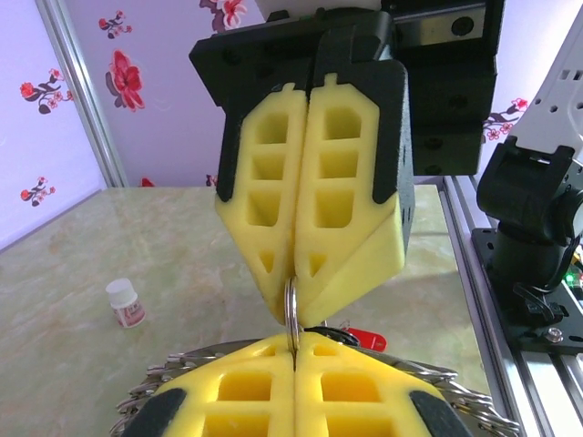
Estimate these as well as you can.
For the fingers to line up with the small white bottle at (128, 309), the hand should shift 18.4 centimetres to the left.
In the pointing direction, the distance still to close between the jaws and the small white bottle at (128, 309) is 21.9 centimetres.
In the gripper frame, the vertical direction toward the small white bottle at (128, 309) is down.
